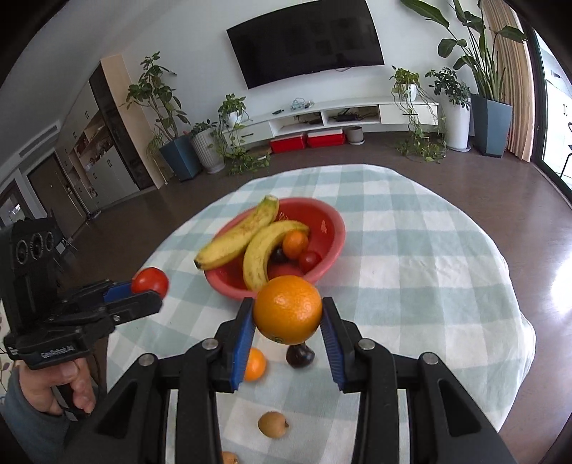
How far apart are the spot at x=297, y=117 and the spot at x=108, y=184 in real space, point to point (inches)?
135.0 in
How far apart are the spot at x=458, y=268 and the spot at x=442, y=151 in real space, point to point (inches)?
67.2 in
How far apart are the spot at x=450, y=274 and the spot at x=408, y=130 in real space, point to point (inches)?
85.7 in
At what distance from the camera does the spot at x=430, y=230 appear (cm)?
28.3 cm
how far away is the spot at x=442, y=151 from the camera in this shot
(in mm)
1318 mm
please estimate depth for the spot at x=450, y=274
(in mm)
222 mm
